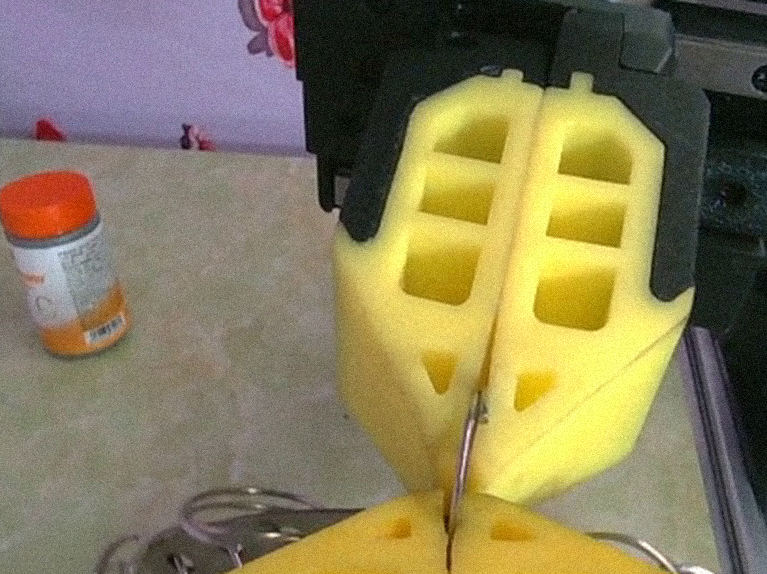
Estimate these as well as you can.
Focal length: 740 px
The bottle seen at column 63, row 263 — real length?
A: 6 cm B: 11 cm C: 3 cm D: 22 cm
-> B
